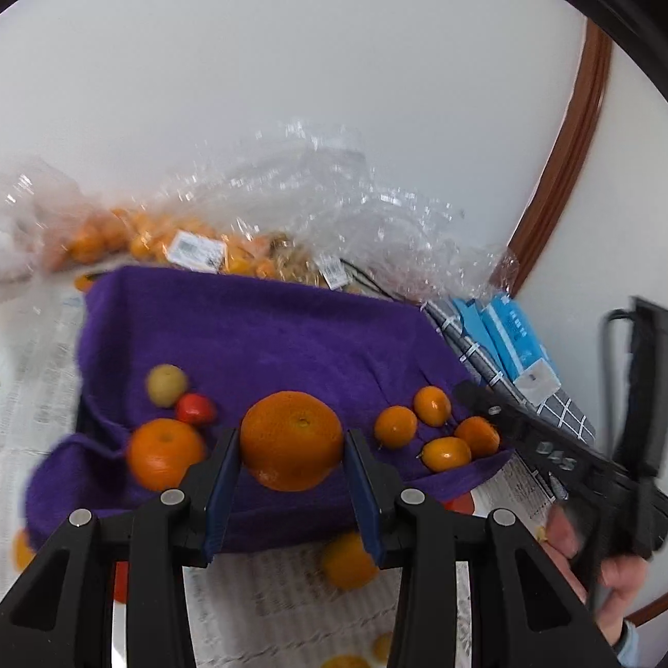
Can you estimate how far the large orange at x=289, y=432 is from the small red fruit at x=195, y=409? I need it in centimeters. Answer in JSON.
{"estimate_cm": 8.8}

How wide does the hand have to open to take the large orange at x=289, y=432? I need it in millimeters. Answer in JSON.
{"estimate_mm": 38}

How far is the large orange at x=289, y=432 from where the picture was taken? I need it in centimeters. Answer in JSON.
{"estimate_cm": 10.8}

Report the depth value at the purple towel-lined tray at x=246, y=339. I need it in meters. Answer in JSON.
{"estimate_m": 0.264}

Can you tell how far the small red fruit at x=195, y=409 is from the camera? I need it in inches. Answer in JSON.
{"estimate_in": 6.9}

